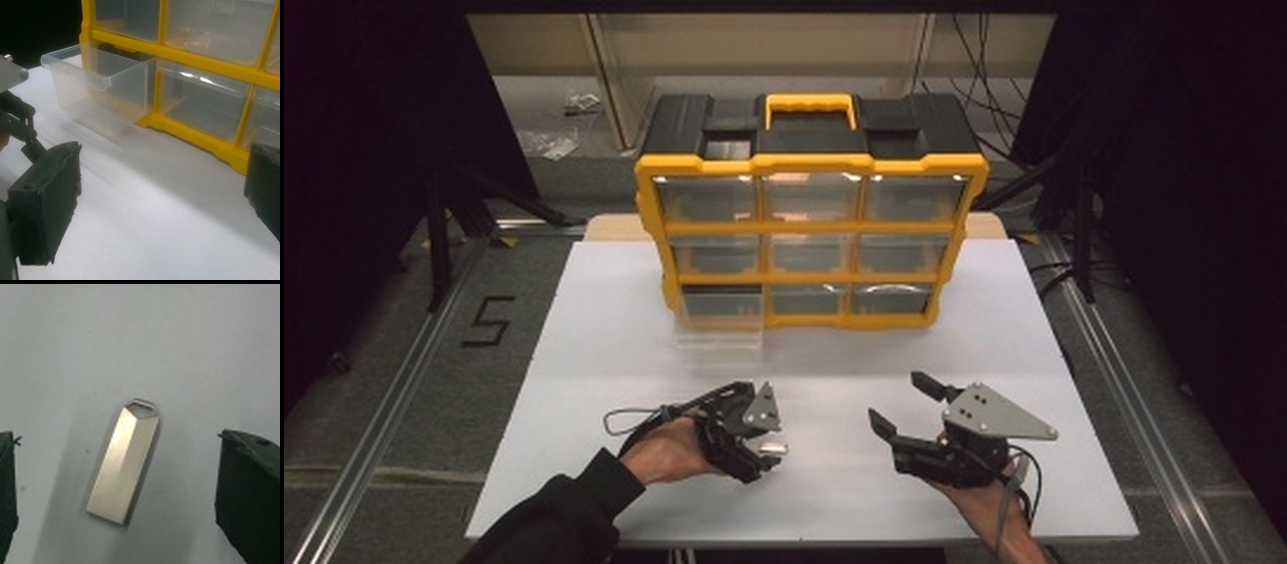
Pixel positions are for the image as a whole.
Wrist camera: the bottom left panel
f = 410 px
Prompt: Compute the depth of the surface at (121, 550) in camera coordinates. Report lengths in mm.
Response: 120mm

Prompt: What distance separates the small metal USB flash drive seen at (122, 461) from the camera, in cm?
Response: 12.7cm

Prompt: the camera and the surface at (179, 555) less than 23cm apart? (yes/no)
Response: yes

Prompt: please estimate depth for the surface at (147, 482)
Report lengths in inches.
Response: 4.9in

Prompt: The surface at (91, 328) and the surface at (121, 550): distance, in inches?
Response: 2.9in

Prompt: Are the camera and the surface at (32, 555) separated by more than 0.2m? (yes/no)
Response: no

